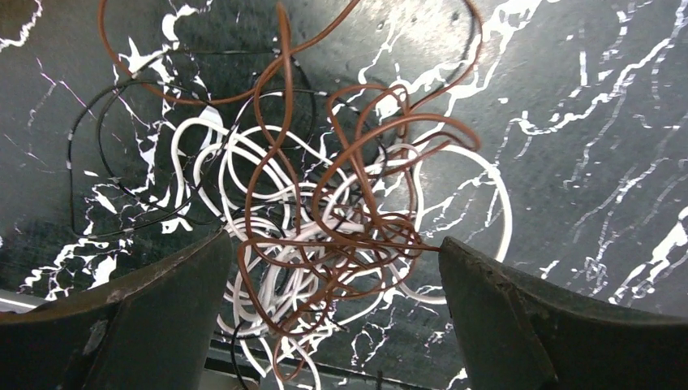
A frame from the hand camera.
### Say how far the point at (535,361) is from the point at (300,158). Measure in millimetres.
133mm

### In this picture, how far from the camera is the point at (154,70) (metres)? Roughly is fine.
0.15m

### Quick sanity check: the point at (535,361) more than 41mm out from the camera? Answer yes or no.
yes

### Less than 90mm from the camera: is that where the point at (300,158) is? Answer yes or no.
no

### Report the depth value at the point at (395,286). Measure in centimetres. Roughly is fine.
22cm

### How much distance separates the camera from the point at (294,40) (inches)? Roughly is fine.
6in

